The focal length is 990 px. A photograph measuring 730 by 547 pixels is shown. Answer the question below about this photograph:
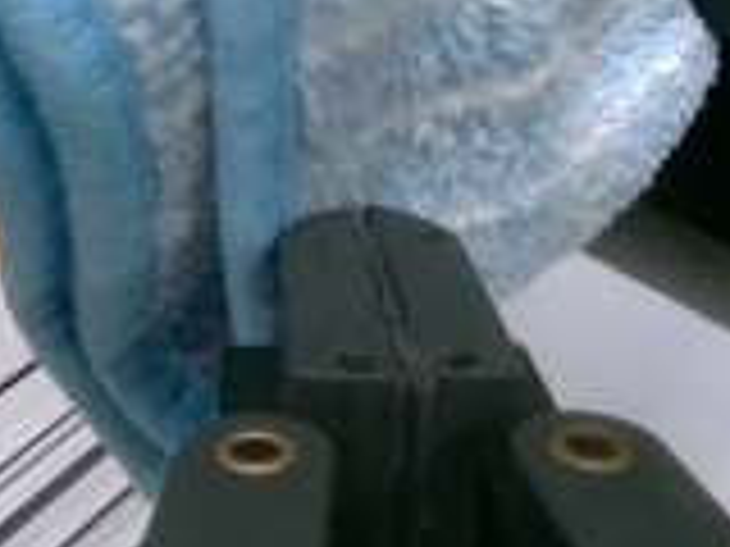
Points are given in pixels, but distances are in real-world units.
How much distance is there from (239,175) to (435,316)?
3.3 cm

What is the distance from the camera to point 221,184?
11.1 cm

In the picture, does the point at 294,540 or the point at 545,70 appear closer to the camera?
the point at 294,540

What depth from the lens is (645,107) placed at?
0.527 ft

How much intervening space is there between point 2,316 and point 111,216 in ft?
1.031

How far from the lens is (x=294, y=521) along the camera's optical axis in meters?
0.062

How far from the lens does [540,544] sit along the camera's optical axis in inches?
2.61

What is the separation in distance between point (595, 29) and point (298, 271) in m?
0.080

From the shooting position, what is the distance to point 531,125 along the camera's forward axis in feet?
0.473

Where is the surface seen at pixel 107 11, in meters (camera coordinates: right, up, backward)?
(-0.025, 0.025, -0.093)

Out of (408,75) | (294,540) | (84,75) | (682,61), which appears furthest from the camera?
(682,61)

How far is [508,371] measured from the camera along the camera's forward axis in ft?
0.256

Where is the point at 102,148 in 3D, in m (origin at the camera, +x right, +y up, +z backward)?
(-0.026, 0.013, -0.097)

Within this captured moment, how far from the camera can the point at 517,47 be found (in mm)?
135

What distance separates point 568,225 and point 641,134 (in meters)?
0.020

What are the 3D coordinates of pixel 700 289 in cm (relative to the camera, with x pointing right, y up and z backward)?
(44.1, -2.0, -137.3)

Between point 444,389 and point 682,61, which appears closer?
point 444,389

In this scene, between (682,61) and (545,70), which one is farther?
(682,61)

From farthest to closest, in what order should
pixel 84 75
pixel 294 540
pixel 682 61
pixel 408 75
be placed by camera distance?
pixel 682 61 → pixel 408 75 → pixel 84 75 → pixel 294 540

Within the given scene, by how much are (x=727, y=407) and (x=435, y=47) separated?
1.067ft

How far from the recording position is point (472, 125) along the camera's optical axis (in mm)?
137

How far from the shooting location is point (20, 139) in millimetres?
95

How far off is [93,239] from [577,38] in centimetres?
8.0
